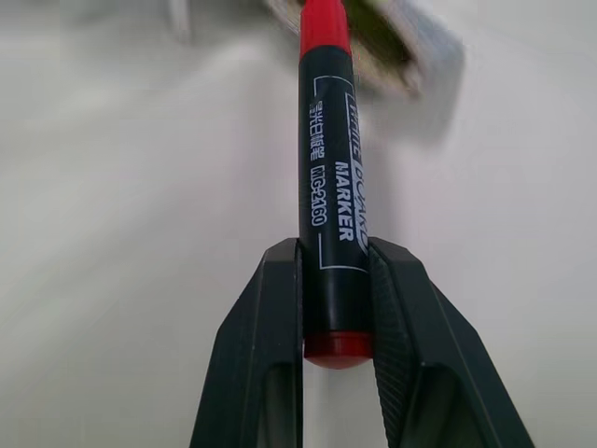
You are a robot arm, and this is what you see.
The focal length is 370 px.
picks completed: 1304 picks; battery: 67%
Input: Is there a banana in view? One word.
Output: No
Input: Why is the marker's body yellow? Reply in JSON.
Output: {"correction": "The marker's body is black, not yellow."}
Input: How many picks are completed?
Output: 1304 picks have been completed.
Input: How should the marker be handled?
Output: Hold it gently but firmly around its body so it doesn't slip or roll away.
Input: If I drew a straight line from the red marker at column 333, row 177 to the point at column 400, row 220, how long would it be? (Unit: cm) Round it. Return JSON.
Output: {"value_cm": 6}
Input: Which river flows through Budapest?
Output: The Danube
Input: Is the point at column 412, row 330 nearer the camera than the red marker at column 333, row 177, or is it the reverse? Return JSON.
Output: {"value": "point at column 412, row 330"}
